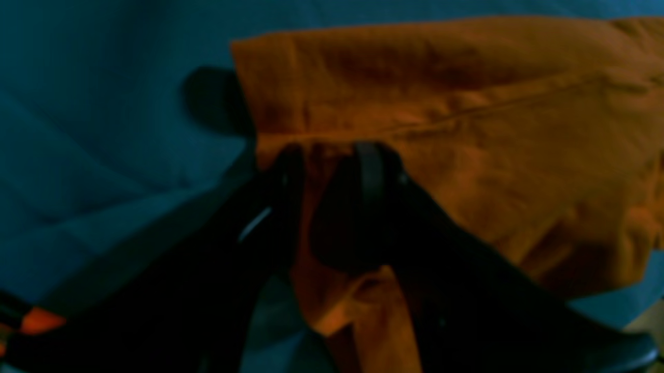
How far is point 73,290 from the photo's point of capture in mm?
119

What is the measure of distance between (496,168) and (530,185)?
0.020 metres

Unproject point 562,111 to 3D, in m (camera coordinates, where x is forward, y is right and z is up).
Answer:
(0.140, 0.112, 0.039)

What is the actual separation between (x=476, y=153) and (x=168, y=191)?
0.144 metres

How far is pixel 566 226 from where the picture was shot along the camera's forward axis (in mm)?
151

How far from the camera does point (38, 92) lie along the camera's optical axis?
11.0 cm

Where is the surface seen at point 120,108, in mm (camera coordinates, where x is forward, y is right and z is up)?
(116, -90, 34)

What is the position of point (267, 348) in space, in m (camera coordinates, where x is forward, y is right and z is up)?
(0.138, -0.035, -0.078)

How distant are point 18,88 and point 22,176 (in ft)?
0.116

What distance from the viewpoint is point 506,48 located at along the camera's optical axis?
0.128m

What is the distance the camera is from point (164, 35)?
11.7 centimetres

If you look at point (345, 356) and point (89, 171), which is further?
point (345, 356)

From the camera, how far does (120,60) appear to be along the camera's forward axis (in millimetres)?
115

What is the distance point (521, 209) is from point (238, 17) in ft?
0.519

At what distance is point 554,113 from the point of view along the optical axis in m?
0.139

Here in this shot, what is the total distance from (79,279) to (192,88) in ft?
0.313

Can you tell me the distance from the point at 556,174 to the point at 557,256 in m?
0.047

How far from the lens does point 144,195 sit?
0.121 m

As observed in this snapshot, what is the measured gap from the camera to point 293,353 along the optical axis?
0.464 ft

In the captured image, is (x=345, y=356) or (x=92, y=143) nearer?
(x=92, y=143)
